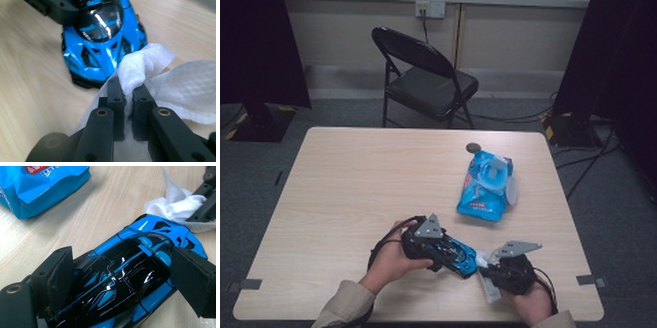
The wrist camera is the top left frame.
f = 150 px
**Quick sanity check: the crumpled white wipe at pixel x=197, y=84 more than 5.4 centimeters out from the camera?
1: Yes
2: No**
1

**I'd like the distance from the camera to the spot at pixel x=60, y=124.
1: 5.9 centimeters
2: 1.5 centimeters
3: 11.5 centimeters
4: 3.0 centimeters**
3

**How far would I have to move to get from the crumpled white wipe at pixel x=197, y=84 to the spot at pixel x=15, y=91 in a straight line?
1: 25.7 centimeters
2: 14.8 centimeters
3: 44.7 centimeters**
2

**How far does the spot at pixel x=22, y=131 lie from the point of view of this shot?
1: 22.7 centimeters
2: 6.1 centimeters
3: 43.7 centimeters
4: 11.8 centimeters**
4

